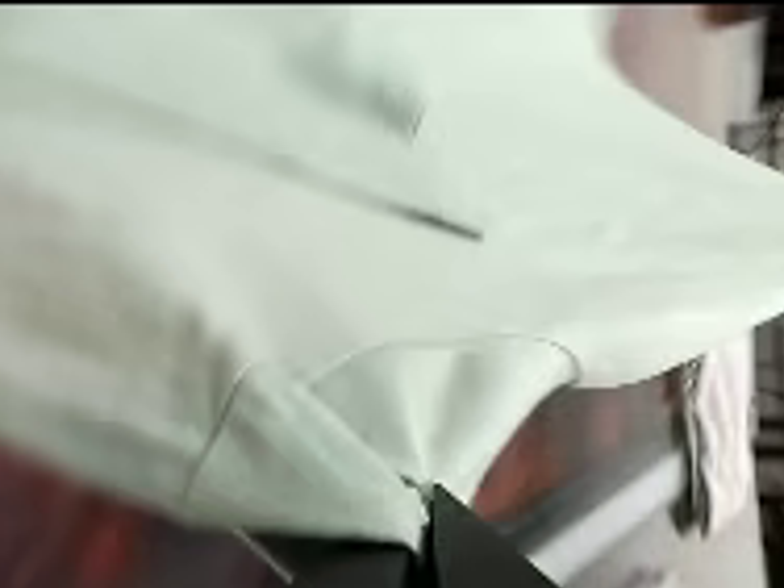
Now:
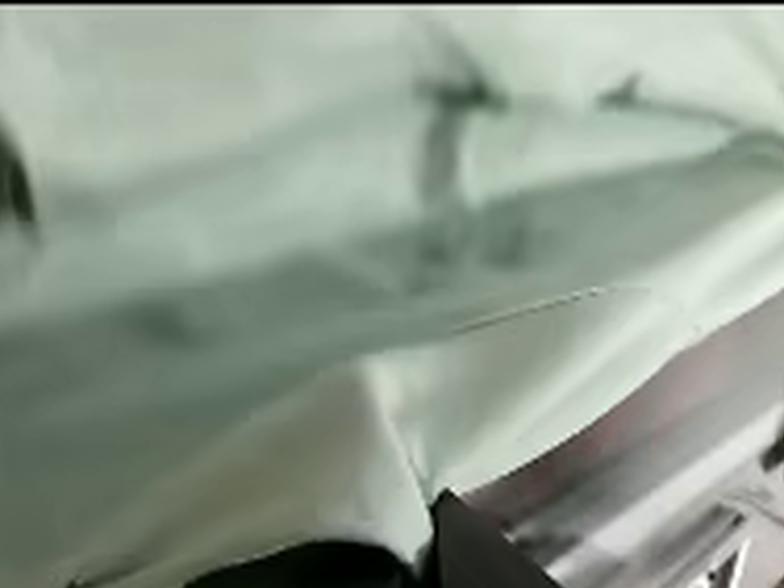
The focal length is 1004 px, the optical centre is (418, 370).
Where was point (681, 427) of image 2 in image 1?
[562, 481]
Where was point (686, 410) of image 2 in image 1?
[561, 465]
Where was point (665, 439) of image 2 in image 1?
[548, 492]
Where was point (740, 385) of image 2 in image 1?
[612, 441]
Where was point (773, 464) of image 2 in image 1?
[683, 521]
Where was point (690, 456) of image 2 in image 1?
[581, 508]
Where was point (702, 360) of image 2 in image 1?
[562, 418]
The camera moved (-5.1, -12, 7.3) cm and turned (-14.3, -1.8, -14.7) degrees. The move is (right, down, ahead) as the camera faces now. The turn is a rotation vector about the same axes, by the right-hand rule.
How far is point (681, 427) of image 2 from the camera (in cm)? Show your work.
Same point in image 1: (562, 481)
Lens distortion: small
Corrected for the turn = (562, 481) rotated by (14.3, 1.8, 14.7) degrees = (593, 269)
Parallax in y = 269 - 427 = -158 px
Pixels from centre = 269 - 370 = -101 px
Depth = (focal length × move down - pixels from centre × move ahead) / parallax = (1004 × (-12) - (-101) × 7.3) / (-158) = (-12048 - (-737.3)) / (-158) = -11310.7 / (-158) = 71.6 cm
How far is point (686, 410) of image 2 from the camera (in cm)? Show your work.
Same point in image 1: (561, 465)
Lens distortion: small
Corrected for the turn = (561, 465) rotated by (14.3, 1.8, 14.7) degrees = (597, 253)
Parallax in y = 253 - 410 = -157 px
Pixels from centre = 253 - 370 = -117 px
Depth = (focal length × move down - pixels from centre × move ahead) / parallax = (1004 × (-12) - (-117) × 7.3) / (-157) = (-12048 - (-854.1)) / (-157) = -11193.9 / (-157) = 71.3 cm
